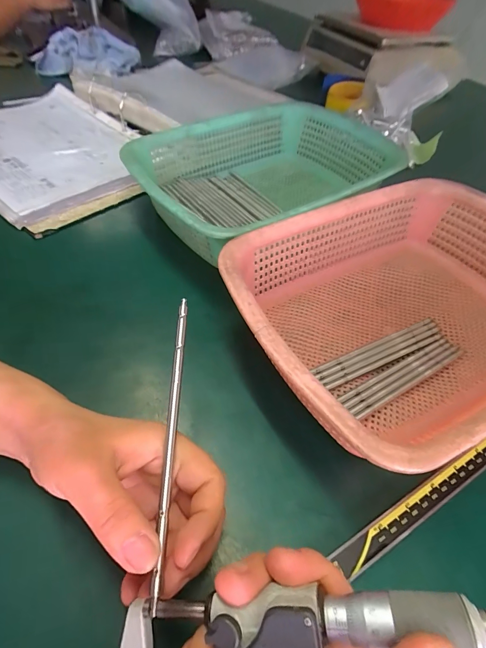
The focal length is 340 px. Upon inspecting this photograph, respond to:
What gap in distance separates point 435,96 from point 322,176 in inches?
10.91

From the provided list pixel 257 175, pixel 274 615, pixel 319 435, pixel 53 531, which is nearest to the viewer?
pixel 274 615

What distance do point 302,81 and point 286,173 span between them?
419 mm

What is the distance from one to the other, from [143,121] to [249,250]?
1.264 feet

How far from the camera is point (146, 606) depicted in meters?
0.149

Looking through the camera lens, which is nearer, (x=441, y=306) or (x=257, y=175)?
(x=441, y=306)

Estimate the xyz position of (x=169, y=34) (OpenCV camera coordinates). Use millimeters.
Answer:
(-170, -669, 781)

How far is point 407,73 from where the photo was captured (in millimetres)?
606

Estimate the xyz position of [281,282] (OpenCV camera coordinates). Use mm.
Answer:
(40, -43, 346)

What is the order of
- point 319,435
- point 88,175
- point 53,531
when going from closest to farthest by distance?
point 53,531, point 319,435, point 88,175

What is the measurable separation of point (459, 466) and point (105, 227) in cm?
42.2

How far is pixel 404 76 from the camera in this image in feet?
1.983

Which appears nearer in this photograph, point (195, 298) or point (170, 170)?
point (195, 298)

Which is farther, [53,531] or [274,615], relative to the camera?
[53,531]

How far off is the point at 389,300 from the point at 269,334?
18.6cm

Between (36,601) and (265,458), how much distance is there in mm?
157

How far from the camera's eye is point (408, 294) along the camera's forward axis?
35.6 centimetres

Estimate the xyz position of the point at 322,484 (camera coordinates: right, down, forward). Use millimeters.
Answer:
(56, 114, 240)

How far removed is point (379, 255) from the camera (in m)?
0.384

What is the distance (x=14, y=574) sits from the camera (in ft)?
0.648

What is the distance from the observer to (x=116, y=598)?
0.194m

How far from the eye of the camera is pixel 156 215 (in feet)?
1.393

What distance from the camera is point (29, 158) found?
0.444 metres
